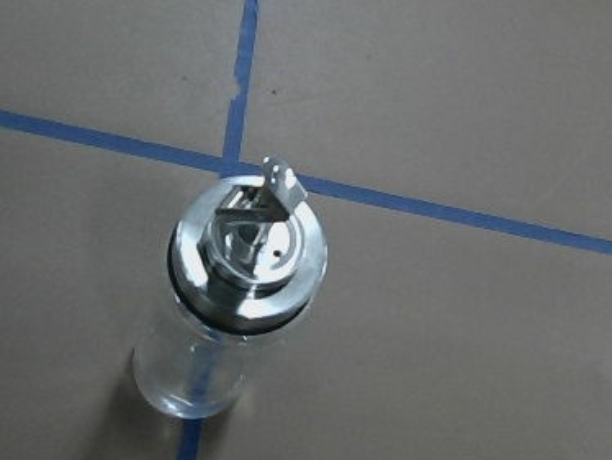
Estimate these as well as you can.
From the camera's viewpoint, the closer of pixel (454, 164) and pixel (151, 410) is pixel (151, 410).
The image puts pixel (99, 120) at a depth of 43.2 cm.
distance from pixel (89, 143) to pixel (151, 410) is roughly 15.2 cm
The real-world distance between pixel (383, 223) and pixel (156, 153) is approximately 14.0 cm.
Pixel (89, 143) appears at a camera distance of 42.6 cm.
